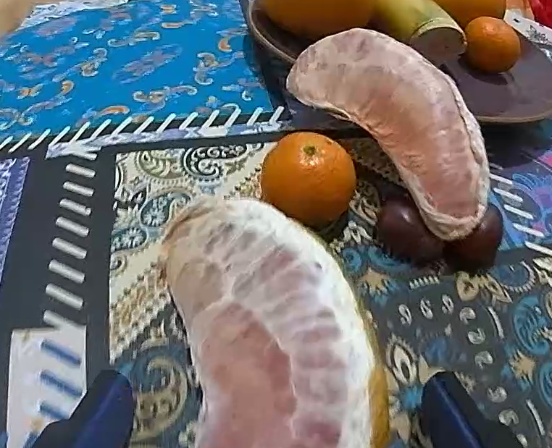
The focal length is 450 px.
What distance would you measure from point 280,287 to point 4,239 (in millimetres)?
107

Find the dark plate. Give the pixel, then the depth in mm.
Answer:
[515,98], 222 mm

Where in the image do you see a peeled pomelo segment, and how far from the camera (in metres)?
[279,373], 0.102 metres

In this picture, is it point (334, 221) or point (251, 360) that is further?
point (334, 221)

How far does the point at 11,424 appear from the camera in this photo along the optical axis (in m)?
0.10

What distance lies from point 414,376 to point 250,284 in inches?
2.22

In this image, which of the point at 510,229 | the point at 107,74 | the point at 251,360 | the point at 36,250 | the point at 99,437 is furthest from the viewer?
the point at 107,74

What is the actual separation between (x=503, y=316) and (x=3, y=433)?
165mm

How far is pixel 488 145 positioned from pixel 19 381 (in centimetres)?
22.1

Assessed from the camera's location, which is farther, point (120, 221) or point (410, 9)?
point (410, 9)

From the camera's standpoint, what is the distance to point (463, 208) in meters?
0.14

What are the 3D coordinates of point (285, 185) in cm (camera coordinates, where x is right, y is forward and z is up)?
(0.3, 14.6, 1.3)

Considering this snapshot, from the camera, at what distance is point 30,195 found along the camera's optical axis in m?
0.16

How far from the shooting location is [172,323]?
0.427 ft

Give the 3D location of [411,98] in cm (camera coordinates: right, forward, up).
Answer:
(4.9, 15.5, 4.7)

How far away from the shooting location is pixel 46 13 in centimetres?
37.0

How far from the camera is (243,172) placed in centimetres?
17.5

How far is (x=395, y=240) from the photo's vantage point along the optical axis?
151 millimetres

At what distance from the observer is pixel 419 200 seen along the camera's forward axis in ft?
0.48
